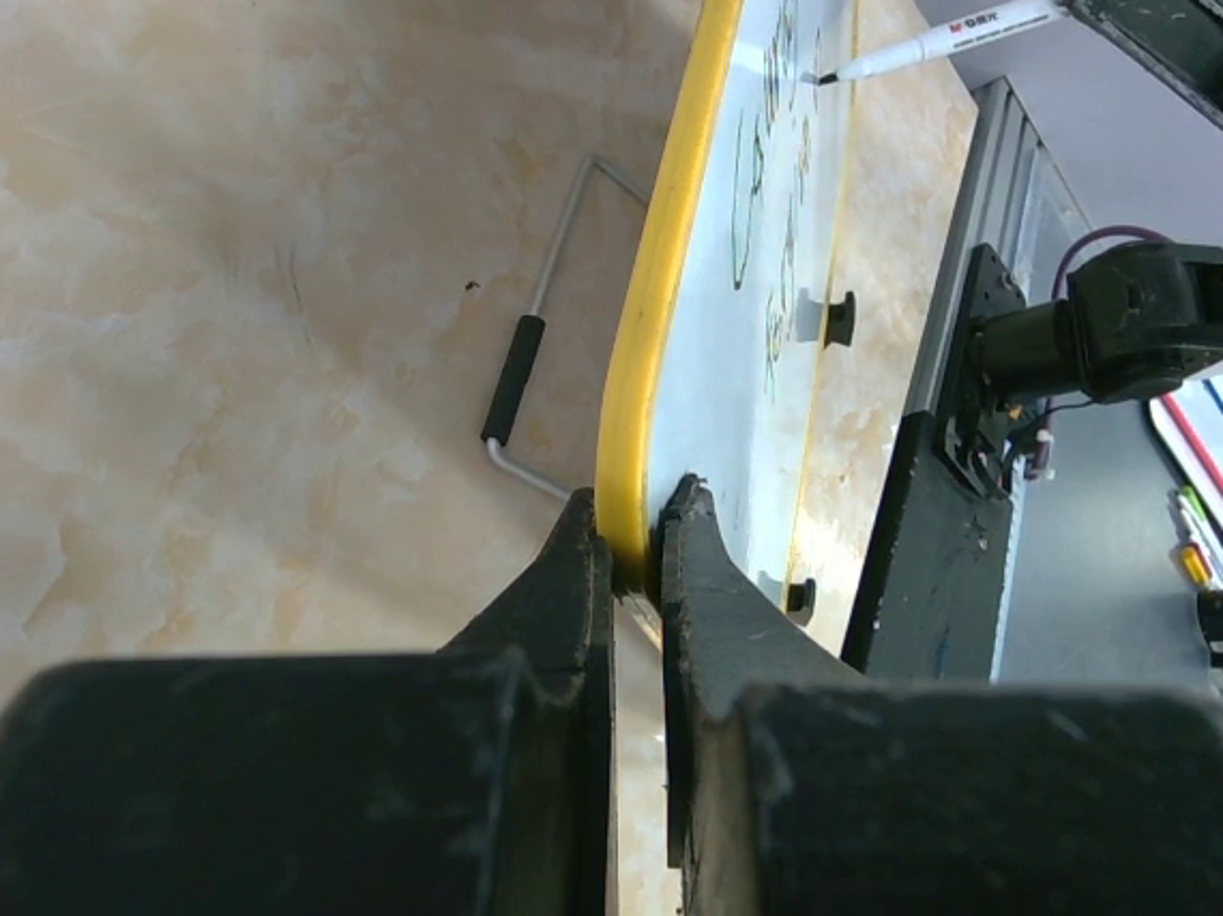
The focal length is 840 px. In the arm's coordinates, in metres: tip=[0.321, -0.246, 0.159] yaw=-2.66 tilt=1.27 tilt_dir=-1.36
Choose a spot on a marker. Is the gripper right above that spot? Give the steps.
Marker: at (996, 24)
Spot straight below the gripper: (338, 573)
Gap right in the image ≈ 0.142 m
Gap up in the image ≈ 0.177 m
Image right, in the arm's axes = (cos(yaw), sin(yaw)) = (cos(-2.66), sin(-2.66)) = (-0.886, -0.463)
Image up, in the arm's axes = (-sin(yaw), cos(yaw)) = (0.463, -0.886)
Move = gap right · image right + gap up · image up = 0.142 · (-0.886, -0.463) + 0.177 · (0.463, -0.886) = (-0.044, -0.223) m
New position = tip + move = (0.321, -0.246) + (-0.044, -0.223) = (0.277, -0.469) m
Length of the move = √((-0.044)² + (-0.223)²) = 0.227 m
Lined up (within 0.02 m)? 0.227 ≥ 0.02, so no
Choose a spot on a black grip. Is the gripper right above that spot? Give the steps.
Black grip: at (528, 335)
Spot straight below the gripper: (338, 573)
Gap right in the image ≈ 0.062 m
Gap up in the image ≈ 0.093 m
Image right, in the arm's axes = (cos(yaw), sin(yaw)) = (cos(-2.66), sin(-2.66)) = (-0.886, -0.463)
Image up, in the arm's axes = (-sin(yaw), cos(yaw)) = (0.463, -0.886)
Move = gap right · image right + gap up · image up = 0.062 · (-0.886, -0.463) + 0.093 · (0.463, -0.886) = (-0.012, -0.111) m
New position = tip + move = (0.321, -0.246) + (-0.012, -0.111) = (0.309, -0.357) m
Length of the move = √((-0.012)² + (-0.111)²) = 0.112 m
Lined up (within 0.02 m)? 0.112 ≥ 0.02, so no
